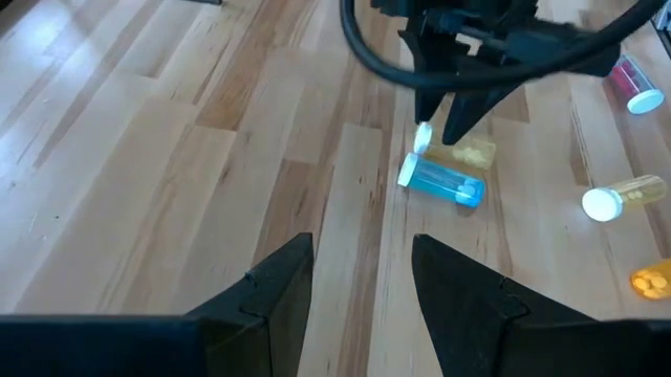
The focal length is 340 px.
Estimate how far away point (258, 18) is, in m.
0.370
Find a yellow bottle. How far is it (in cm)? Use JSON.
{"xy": [474, 151], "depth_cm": 29.8}
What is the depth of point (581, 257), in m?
0.257
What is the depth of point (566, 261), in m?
0.255
